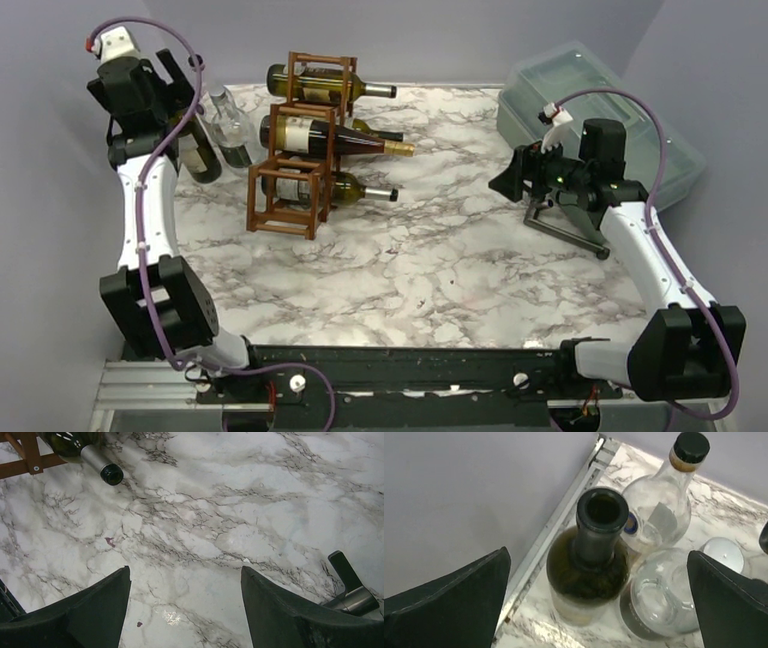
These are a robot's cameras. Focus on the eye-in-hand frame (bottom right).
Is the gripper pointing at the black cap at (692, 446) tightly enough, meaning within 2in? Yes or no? No
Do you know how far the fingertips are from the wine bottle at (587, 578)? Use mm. Approximately 97mm
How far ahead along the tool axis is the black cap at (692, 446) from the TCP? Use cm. Approximately 12.3cm
